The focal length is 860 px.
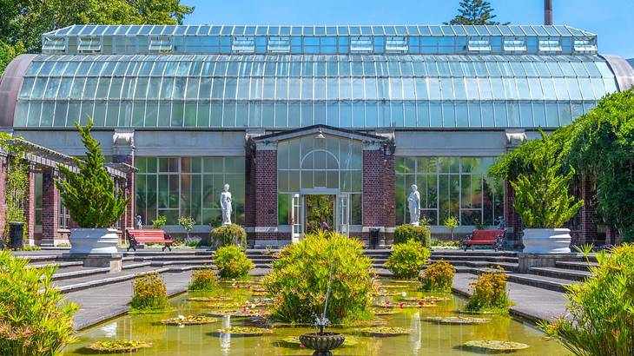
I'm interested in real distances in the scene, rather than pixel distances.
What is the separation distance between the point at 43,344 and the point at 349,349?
4051 mm

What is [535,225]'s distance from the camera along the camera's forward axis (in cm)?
2177

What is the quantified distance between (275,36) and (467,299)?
29.8 meters

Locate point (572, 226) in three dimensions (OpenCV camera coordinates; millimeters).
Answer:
(9135, 1722, 30750)

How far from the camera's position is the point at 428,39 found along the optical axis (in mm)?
44062

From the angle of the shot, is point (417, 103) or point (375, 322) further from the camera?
point (417, 103)

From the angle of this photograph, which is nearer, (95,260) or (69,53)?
(95,260)

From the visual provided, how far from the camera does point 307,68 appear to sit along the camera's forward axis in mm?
41781

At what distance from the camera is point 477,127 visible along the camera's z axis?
38.9 meters

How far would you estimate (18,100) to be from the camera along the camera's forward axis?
129ft

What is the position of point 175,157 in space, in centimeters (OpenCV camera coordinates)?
(-638, -92, 3894)

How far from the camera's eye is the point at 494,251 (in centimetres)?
3134

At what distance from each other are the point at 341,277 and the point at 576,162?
56.5ft

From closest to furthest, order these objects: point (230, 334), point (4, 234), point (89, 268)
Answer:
point (230, 334) → point (89, 268) → point (4, 234)

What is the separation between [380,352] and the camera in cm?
963

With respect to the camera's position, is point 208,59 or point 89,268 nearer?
point 89,268

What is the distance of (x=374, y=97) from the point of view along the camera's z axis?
39875 millimetres

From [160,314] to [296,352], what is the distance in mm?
4453

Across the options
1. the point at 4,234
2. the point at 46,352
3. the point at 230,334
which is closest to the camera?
the point at 46,352

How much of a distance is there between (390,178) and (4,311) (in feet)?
105

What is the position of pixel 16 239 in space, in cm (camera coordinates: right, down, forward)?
(-957, 195, 2739)

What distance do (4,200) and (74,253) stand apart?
20.4ft

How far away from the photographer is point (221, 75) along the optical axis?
134ft
